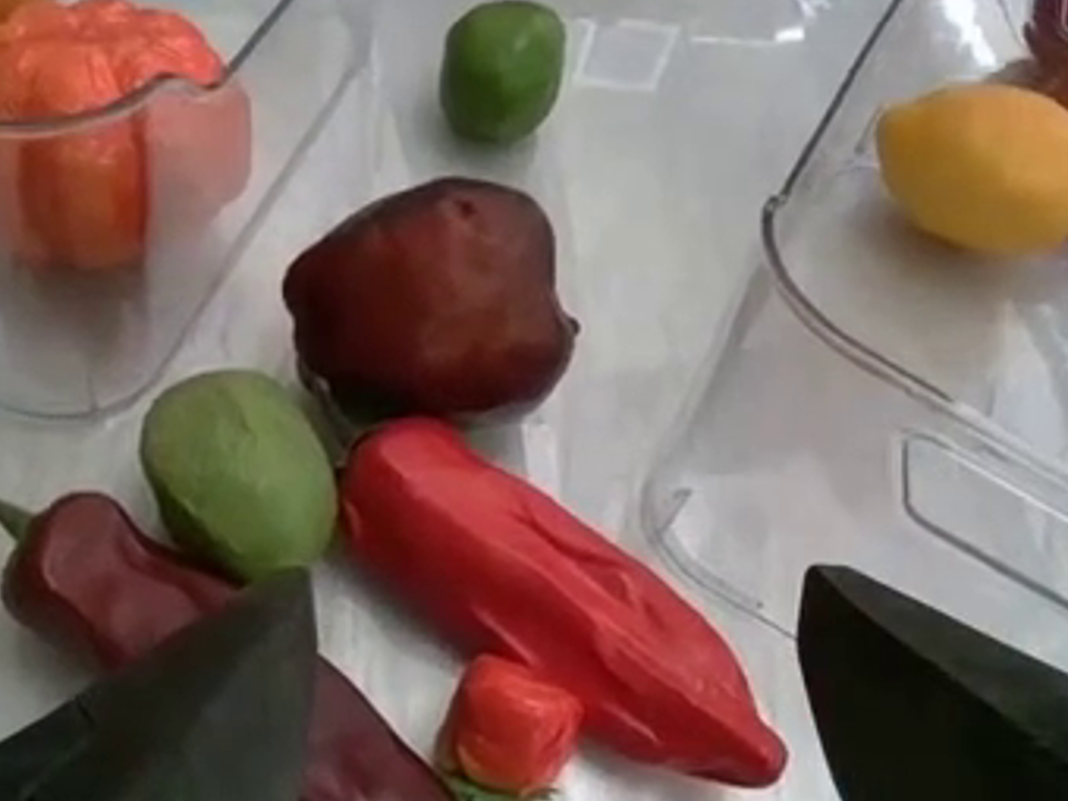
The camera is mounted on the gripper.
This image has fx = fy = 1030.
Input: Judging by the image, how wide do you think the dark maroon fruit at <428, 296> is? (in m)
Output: Around 0.069 metres across.
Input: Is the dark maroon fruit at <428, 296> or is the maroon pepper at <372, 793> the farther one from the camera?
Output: That would be the dark maroon fruit.
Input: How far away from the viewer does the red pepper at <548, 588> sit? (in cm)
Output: The depth is 24.1 centimetres.
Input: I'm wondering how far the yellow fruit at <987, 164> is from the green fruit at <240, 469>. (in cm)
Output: My estimate is 27.5 centimetres.
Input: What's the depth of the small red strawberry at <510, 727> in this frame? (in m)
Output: That's 0.224 metres.
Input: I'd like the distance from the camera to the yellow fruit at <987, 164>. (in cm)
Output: Maybe 34.6 centimetres.
